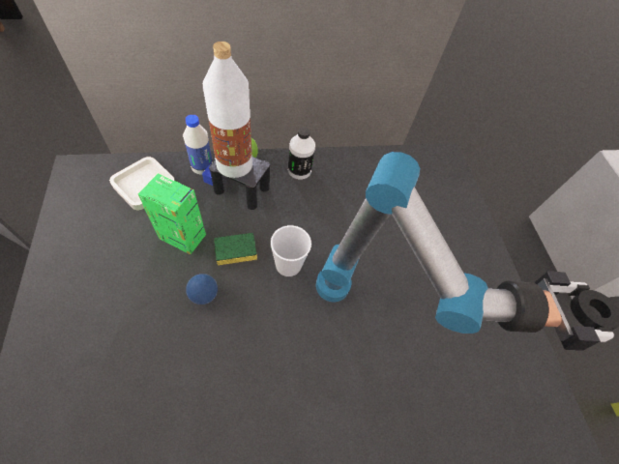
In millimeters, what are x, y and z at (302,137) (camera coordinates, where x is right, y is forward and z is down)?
(-18, 935, -237)

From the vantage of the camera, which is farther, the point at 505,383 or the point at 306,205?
the point at 306,205

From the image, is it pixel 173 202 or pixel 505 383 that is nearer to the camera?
pixel 173 202

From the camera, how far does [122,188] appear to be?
96.6 cm

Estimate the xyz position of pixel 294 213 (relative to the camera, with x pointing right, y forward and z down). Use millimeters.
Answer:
(-40, 982, -50)

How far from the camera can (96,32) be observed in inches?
41.38

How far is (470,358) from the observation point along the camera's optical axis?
2.712 feet

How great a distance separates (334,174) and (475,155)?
178.7 centimetres

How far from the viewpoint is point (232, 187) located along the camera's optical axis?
39.64 inches

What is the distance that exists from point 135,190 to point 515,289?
884 mm

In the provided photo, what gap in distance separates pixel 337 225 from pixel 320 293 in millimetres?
205

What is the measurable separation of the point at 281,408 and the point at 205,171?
60.7 cm

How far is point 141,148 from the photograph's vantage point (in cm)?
144.3

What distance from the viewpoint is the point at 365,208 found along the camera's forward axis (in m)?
0.58

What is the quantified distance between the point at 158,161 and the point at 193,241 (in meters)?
0.30

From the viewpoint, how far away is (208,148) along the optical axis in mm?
963

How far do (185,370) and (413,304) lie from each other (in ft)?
1.73

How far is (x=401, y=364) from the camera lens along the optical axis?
0.80m

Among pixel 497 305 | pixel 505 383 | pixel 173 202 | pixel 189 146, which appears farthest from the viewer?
pixel 189 146

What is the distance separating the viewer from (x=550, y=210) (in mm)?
2077

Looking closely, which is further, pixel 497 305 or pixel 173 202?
pixel 173 202

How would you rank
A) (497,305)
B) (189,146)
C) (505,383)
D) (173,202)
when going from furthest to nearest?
(189,146) → (505,383) → (173,202) → (497,305)

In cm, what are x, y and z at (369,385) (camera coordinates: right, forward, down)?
(12.6, 77.6, 32.0)
